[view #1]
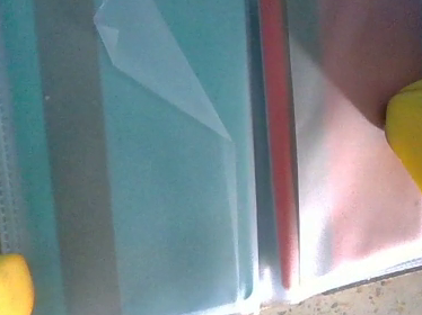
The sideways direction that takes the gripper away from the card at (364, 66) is left.
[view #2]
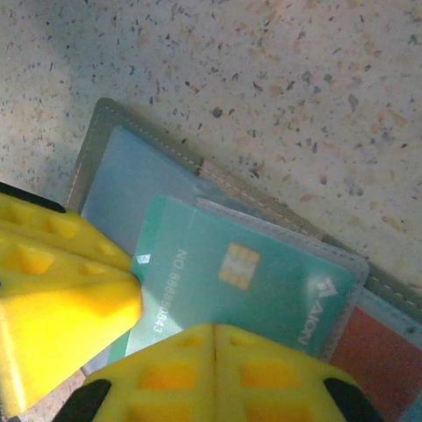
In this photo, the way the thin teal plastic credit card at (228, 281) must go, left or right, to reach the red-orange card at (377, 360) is right.
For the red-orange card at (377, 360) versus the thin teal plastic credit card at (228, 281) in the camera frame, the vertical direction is down.
